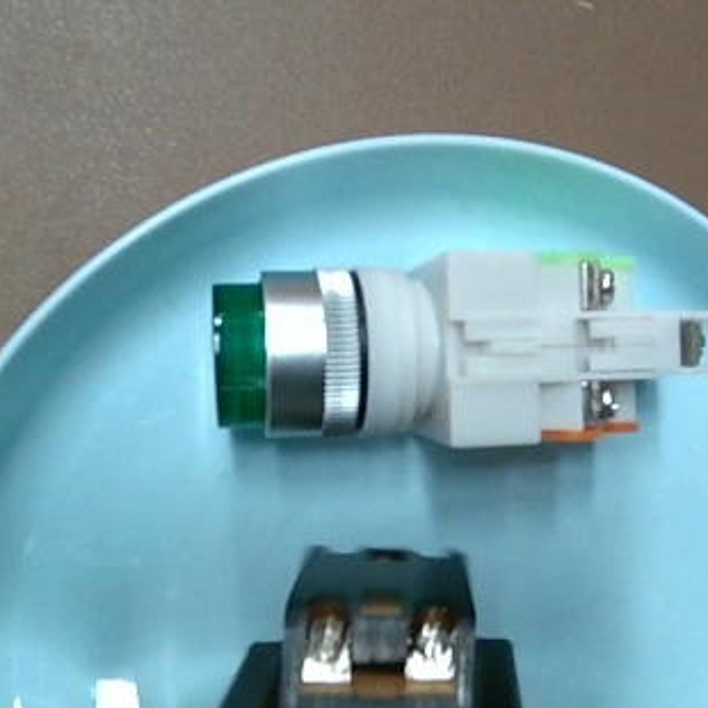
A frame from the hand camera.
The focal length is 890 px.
If the arm reached for the image centre instead of the component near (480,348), which way would it need to shift to reach the component, left or right? -> right
Placing a thin print of this photo face up on a lightbox and looking down, which side would the component appear on: right or left? -> right
